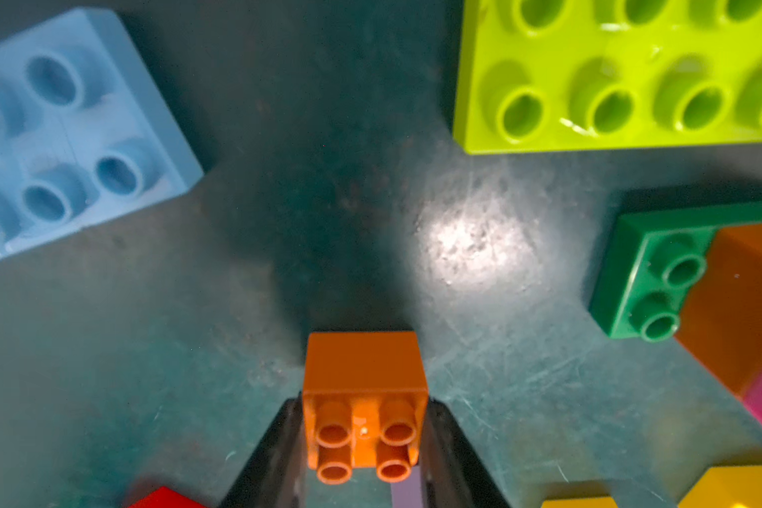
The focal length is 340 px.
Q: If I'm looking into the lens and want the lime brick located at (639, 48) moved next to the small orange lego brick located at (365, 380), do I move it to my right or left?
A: right
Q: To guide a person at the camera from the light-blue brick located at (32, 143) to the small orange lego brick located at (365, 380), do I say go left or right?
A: right
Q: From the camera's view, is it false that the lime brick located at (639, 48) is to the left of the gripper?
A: yes
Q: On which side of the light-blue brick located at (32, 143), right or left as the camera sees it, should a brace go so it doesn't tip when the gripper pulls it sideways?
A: right
